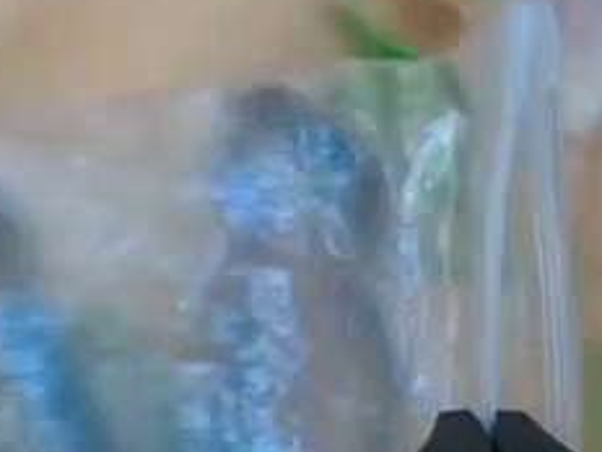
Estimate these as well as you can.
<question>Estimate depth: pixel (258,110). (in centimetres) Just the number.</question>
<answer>28.6</answer>
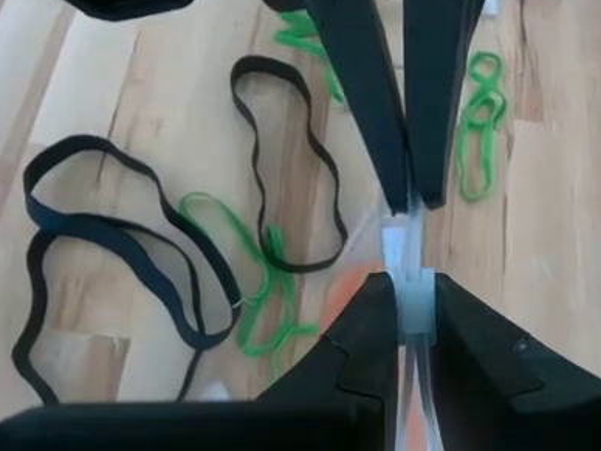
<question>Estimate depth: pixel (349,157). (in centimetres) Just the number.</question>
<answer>32.9</answer>
